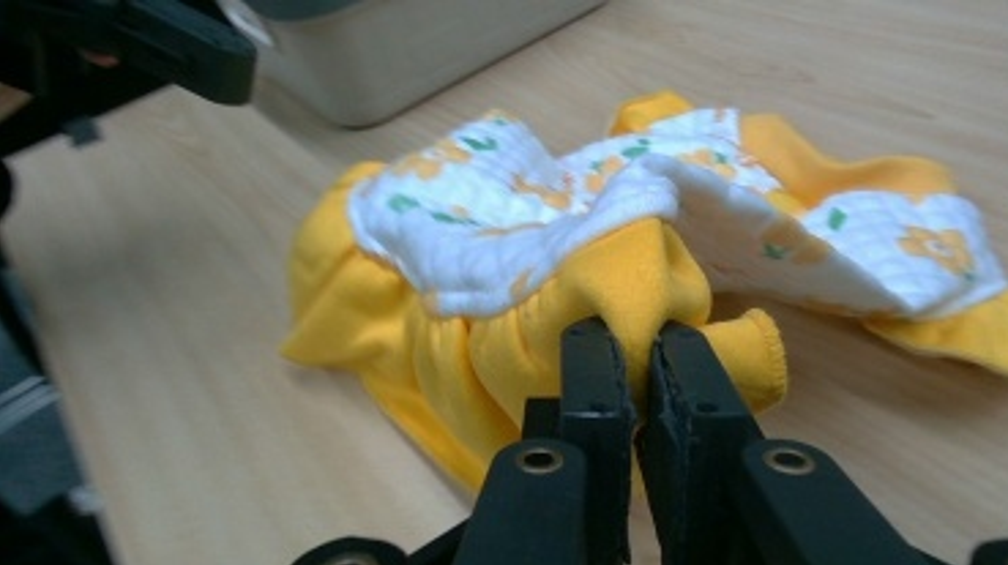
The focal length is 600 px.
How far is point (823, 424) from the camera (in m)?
0.209
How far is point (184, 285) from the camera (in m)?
0.312
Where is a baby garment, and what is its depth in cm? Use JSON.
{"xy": [476, 244], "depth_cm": 18.0}
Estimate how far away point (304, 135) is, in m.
0.397
